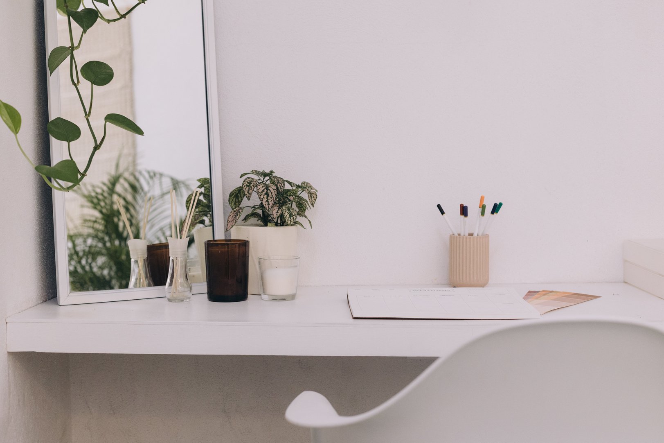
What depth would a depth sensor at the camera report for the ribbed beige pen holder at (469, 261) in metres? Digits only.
1.169
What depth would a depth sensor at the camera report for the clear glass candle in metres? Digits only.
1.101
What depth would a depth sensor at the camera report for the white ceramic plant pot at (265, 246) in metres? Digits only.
1.146
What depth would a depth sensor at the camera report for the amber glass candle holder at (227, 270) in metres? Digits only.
1.101
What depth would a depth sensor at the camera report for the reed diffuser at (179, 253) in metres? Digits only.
1.121
